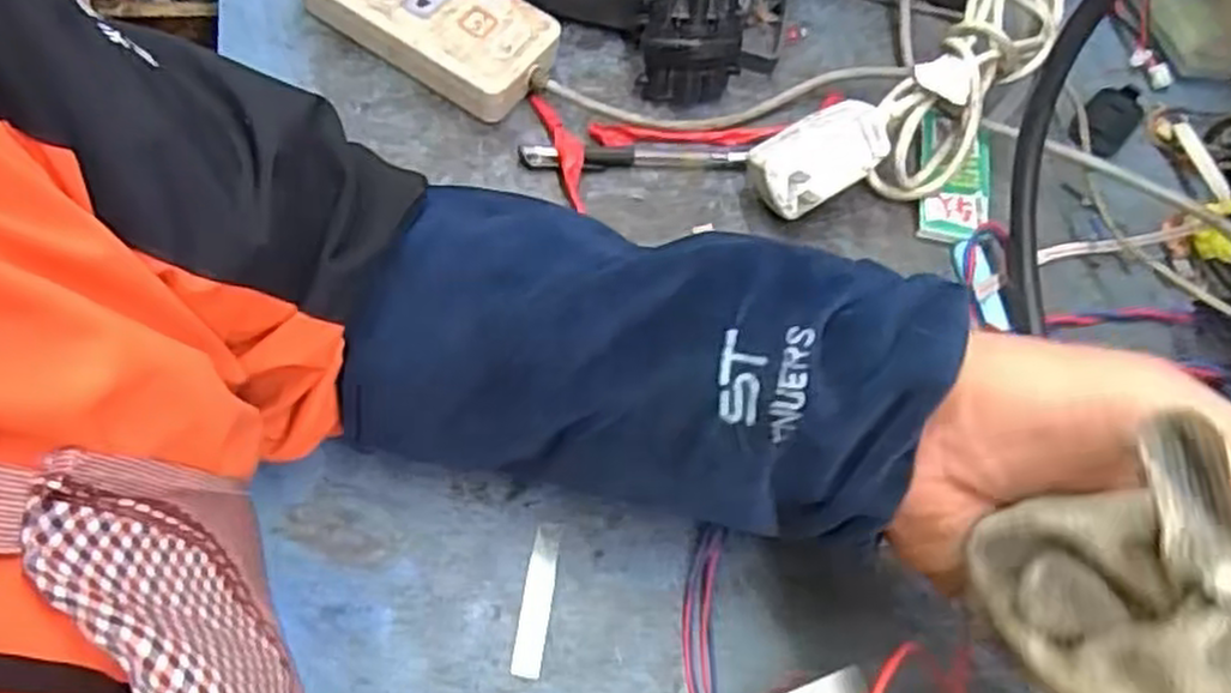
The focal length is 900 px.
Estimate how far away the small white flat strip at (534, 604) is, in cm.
39.0
